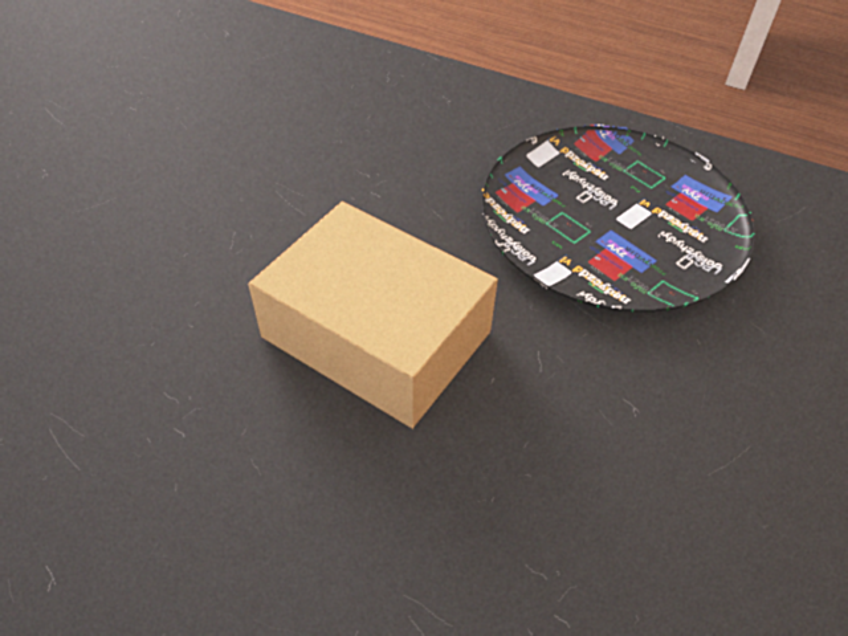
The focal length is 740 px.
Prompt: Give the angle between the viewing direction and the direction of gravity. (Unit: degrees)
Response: Around 39 degrees.

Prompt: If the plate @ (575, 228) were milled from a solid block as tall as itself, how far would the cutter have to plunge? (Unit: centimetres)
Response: Around 1.4 cm.

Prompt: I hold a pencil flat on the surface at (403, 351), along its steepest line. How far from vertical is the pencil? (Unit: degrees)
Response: Around 90 degrees.

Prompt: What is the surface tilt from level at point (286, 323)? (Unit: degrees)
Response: Around 90 degrees.

